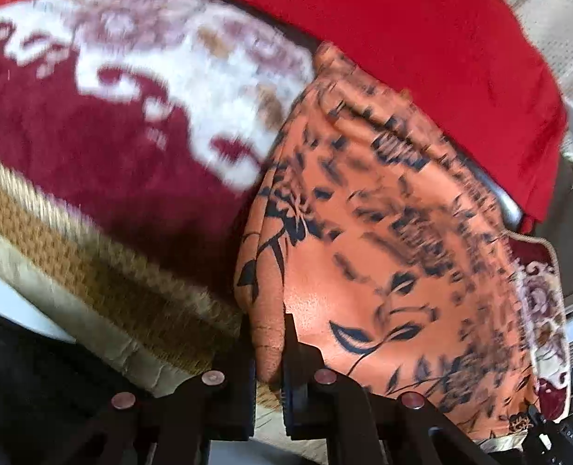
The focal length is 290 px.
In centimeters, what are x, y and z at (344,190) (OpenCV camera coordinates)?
(4.6, -3.4, 22.2)

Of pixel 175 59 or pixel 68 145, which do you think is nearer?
pixel 68 145

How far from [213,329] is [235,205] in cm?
7.3

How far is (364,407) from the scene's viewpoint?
62 millimetres

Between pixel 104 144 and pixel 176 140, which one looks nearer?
pixel 104 144

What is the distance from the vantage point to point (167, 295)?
137 millimetres

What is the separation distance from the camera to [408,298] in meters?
0.188

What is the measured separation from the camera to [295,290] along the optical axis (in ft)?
0.482

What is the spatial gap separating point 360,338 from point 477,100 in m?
0.645

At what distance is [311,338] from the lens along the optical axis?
0.139 metres

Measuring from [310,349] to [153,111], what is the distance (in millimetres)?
166

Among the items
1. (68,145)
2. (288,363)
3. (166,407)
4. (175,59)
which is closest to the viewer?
(166,407)

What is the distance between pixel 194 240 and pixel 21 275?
0.468ft

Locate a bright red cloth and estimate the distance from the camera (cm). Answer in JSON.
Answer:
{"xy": [404, 30], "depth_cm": 44.4}

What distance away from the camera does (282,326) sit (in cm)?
10.2

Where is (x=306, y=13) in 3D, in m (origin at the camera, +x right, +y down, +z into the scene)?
(0.048, -0.411, 0.421)

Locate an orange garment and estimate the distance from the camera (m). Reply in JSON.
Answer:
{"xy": [381, 245], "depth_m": 0.203}

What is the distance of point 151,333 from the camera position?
144 millimetres

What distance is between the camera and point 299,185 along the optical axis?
194 millimetres
